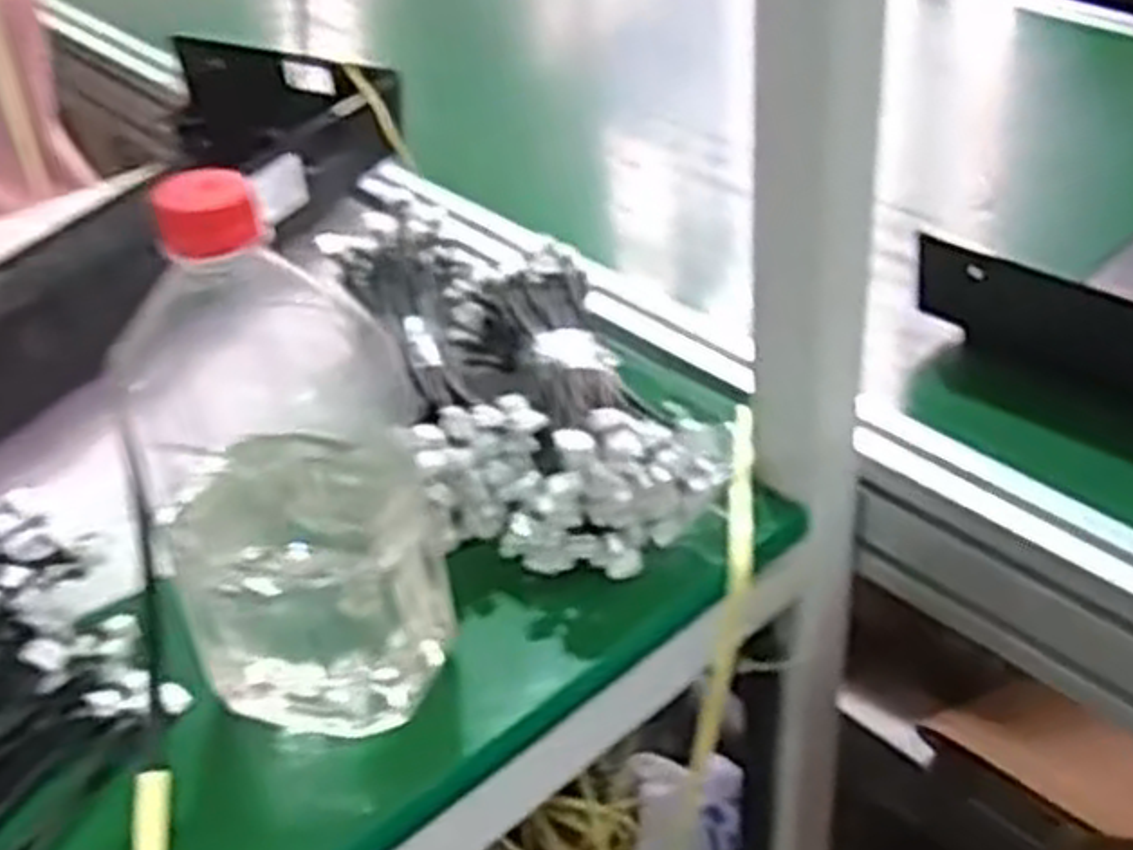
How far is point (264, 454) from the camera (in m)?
0.435
